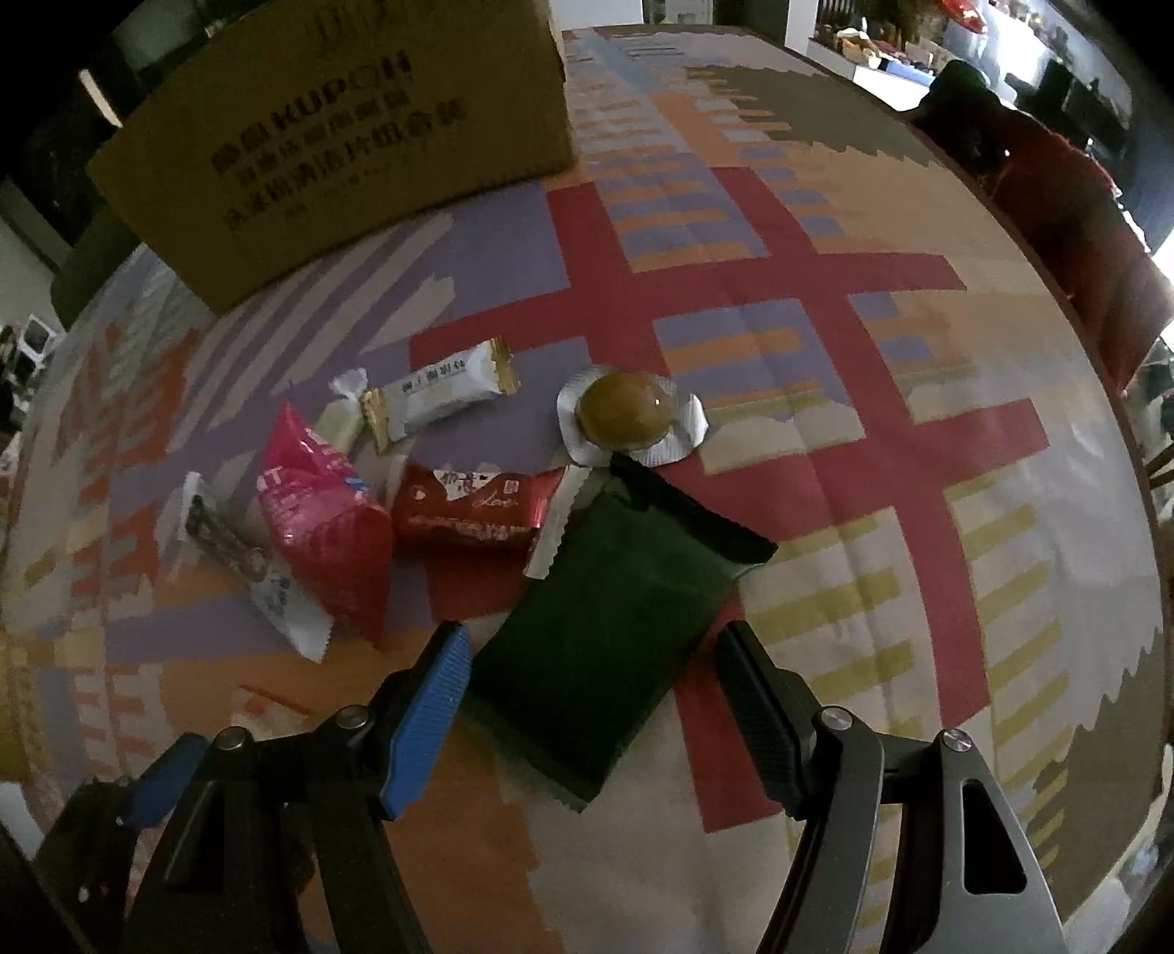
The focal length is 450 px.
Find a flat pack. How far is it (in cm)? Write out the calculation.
Position in the image: (616, 632)
Endpoints: (542, 580), (677, 679)
Size in the image = sqrt((677 - 542)^2 + (679 - 580)^2) = 167 px
Actual size ≈ 4.5 cm
Distance from the camera = focal length * actual size / size in the image = 450 * 4.5 / 167 = 12.1 cm
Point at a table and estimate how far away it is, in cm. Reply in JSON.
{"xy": [917, 588], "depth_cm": 11.8}
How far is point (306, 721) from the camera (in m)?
0.123
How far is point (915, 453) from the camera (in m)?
0.131
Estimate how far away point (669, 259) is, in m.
0.162
